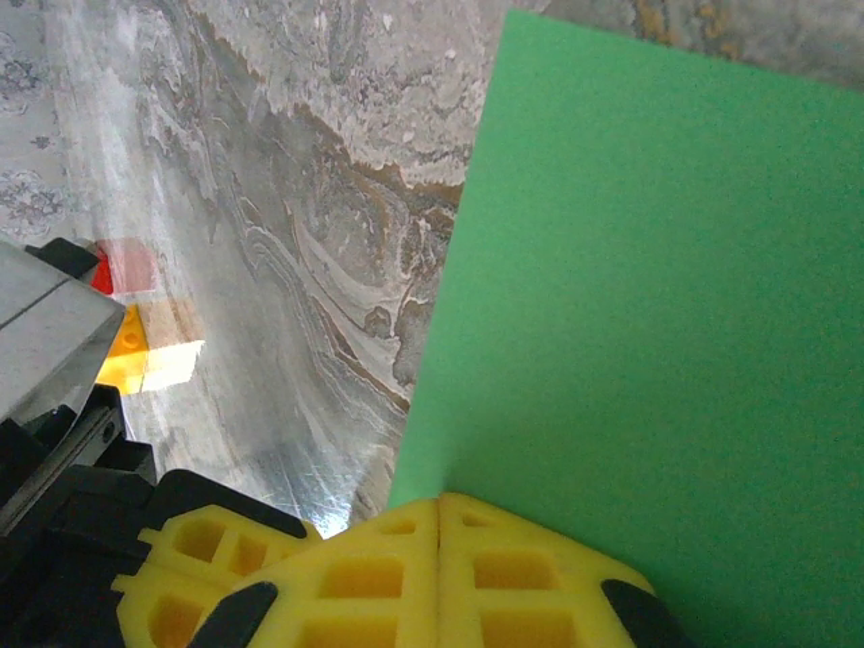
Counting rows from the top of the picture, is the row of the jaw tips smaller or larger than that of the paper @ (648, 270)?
larger
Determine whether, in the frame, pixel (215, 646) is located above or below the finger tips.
below
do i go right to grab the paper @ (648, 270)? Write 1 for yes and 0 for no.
1
